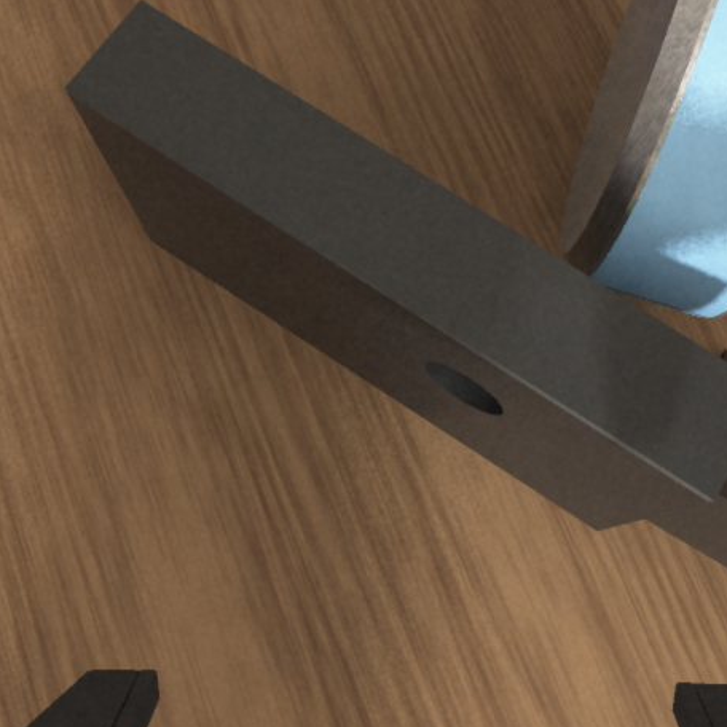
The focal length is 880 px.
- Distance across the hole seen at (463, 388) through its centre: 0.016 meters
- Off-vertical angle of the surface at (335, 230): 90 degrees
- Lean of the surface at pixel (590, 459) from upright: 0 degrees
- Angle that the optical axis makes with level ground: 75 degrees
